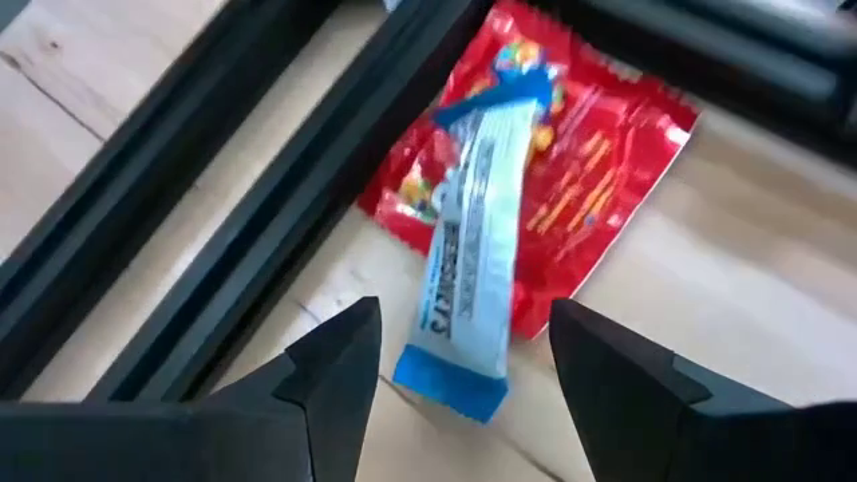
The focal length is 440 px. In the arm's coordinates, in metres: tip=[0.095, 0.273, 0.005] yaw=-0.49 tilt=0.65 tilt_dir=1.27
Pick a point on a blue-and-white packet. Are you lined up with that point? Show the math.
Blue-and-white packet: pixel (450, 367)
Going straight down, the gripper lands at: (471, 320)
Gap right in the picture ~ -0.006 m
Gap up in the picture ~ -0.011 m
Picture right, in the arm's axes = (cos(yaw), sin(yaw)) = (cos(-0.49), sin(-0.49)) = (0.882, -0.471)
Picture up, in the arm's axes = (-sin(yaw), cos(yaw)) = (0.471, 0.882)
Move = gap right * picture right + gap up * picture up = -0.006 * (0.882, -0.471) + (-0.011) * (0.471, 0.882) = (-0.010, -0.007) m
Goal = tip + move = (0.095, 0.273) + (-0.010, -0.007) = (0.085, 0.266) m
Distance to move = sqrt((-0.010)**2 + (-0.007)**2) = 0.012 m
Lined up (within 0.02 m)? 0.012 < 0.02, so yes
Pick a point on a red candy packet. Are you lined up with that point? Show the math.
Red candy packet: pixel (611, 134)
Going straight down, the gripper lands at: (471, 320)
Gap right in the picture ~ 0.041 m
Gap up in the picture ~ 0.053 m
Picture right, in the arm's axes = (cos(yaw), sin(yaw)) = (cos(-0.49), sin(-0.49)) = (0.882, -0.471)
Picture up, in the arm's axes = (-sin(yaw), cos(yaw)) = (0.471, 0.882)
Move = gap right * picture right + gap up * picture up = 0.041 * (0.882, -0.471) + 0.053 * (0.471, 0.882) = (0.061, 0.027) m
Goal = tip + move = (0.095, 0.273) + (0.061, 0.027) = (0.156, 0.300) m
Distance to move = sqrt(0.061**2 + 0.027**2) = 0.067 m
Lined up (within 0.02 m)? 0.067 >= 0.02, so no
